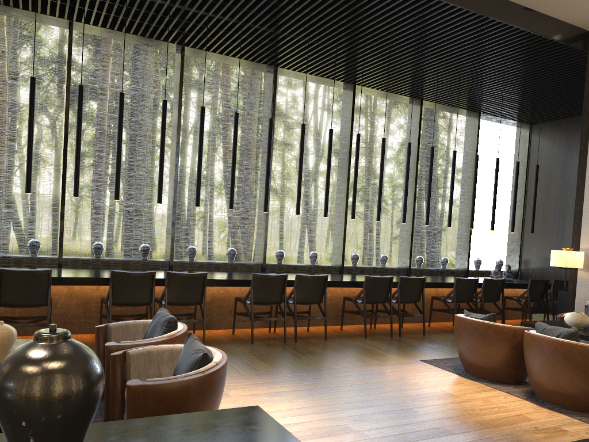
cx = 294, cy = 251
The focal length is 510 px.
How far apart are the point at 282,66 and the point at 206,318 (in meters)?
4.22

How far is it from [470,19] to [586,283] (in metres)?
3.60

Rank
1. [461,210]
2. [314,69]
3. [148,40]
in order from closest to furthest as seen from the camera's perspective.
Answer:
[148,40] < [314,69] < [461,210]

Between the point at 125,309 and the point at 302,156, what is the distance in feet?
10.2

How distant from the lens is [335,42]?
22.8ft

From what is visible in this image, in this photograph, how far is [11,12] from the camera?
647 centimetres

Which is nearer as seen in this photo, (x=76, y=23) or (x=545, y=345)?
(x=545, y=345)

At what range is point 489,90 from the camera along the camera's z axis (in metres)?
8.60

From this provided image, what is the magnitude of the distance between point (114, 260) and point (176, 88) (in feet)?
8.73

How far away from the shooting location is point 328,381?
463cm

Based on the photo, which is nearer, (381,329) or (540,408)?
(540,408)

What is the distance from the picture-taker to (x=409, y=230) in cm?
960

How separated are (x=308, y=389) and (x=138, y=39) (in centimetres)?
554

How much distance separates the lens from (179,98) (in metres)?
7.43

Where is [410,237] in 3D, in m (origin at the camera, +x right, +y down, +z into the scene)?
(2.18, -0.25, 9.58)

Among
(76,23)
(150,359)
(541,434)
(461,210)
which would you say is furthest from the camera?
(461,210)

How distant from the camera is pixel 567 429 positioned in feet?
12.4

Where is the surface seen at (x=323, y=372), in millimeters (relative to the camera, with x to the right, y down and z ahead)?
(281, 1175, 4928)

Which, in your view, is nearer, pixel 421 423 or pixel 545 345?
pixel 421 423

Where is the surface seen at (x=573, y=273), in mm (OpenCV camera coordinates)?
(3666, 295, 6698)

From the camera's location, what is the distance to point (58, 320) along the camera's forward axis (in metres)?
5.79

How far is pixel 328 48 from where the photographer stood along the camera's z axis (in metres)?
7.14

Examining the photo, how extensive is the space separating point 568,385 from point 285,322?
3106mm
